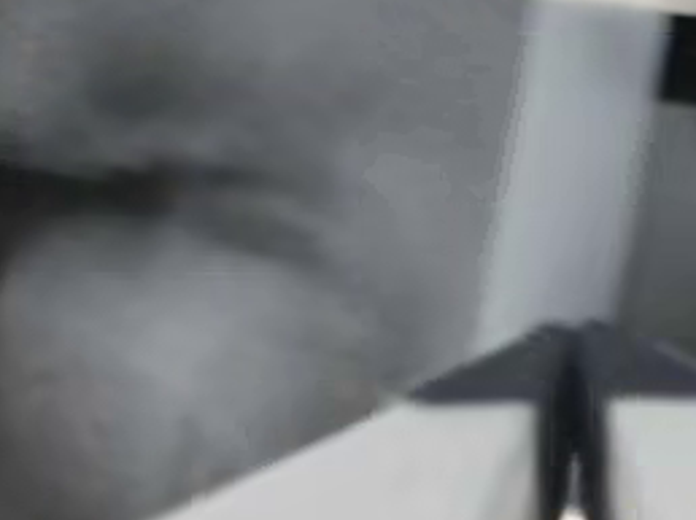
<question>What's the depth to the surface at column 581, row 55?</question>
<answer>0.205 metres</answer>
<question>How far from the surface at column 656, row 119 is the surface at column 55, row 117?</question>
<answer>0.204 metres</answer>
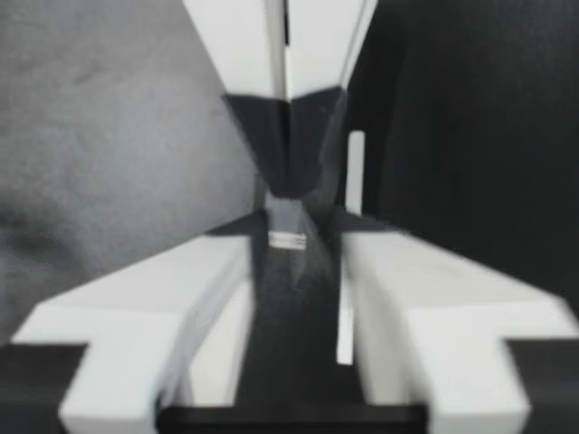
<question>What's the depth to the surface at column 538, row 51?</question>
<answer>0.339 metres</answer>
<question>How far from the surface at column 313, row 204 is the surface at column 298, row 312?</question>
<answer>0.090 metres</answer>
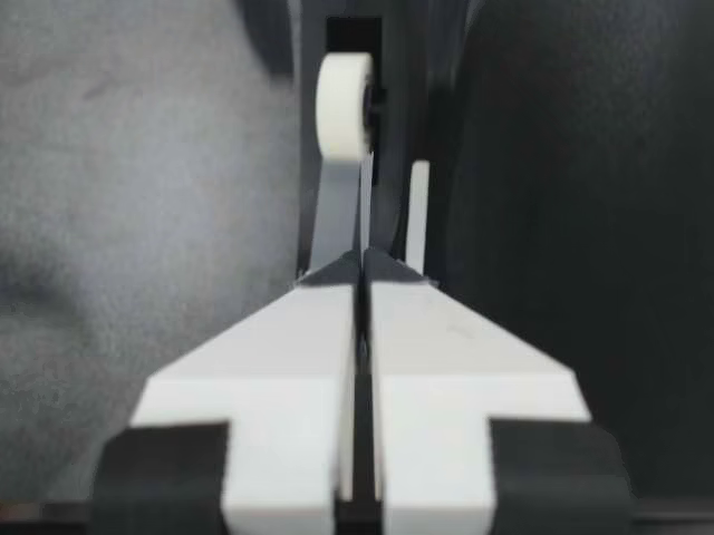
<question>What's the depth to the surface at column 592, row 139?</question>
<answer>0.366 metres</answer>
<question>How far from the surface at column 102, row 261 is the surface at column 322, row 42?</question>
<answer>0.183 metres</answer>
